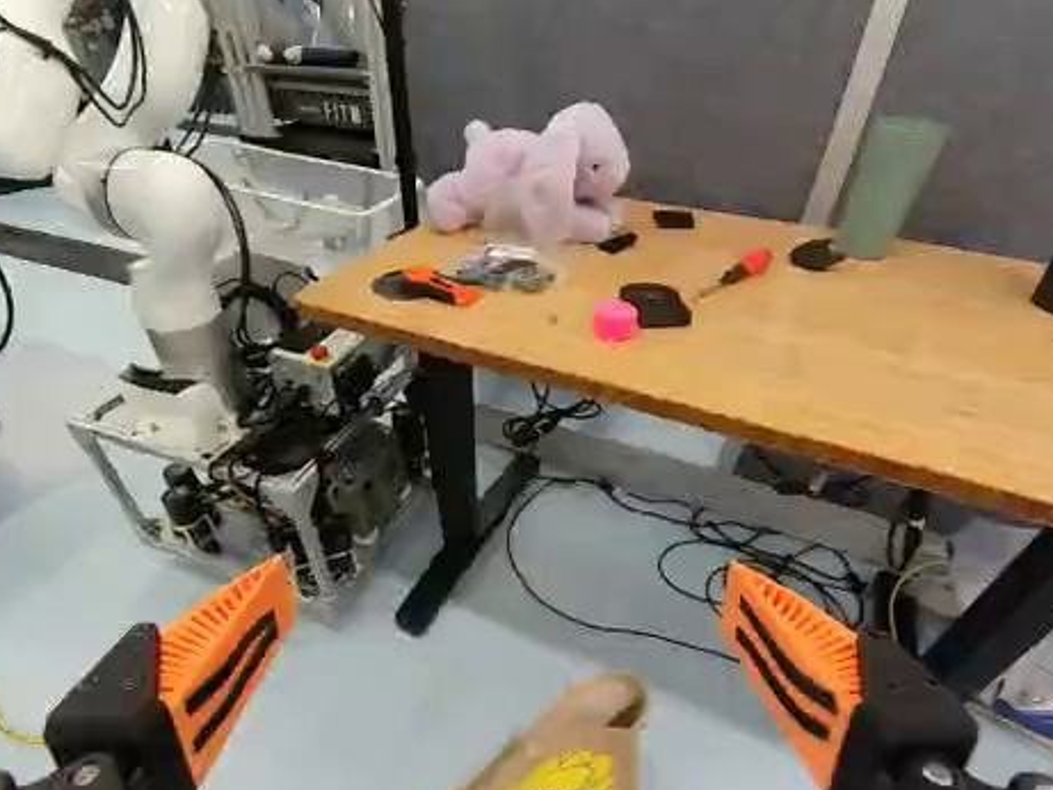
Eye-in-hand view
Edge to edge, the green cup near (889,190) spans 9.1 cm.
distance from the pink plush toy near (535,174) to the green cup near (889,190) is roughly 47.0 cm
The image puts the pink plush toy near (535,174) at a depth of 73.5 cm.
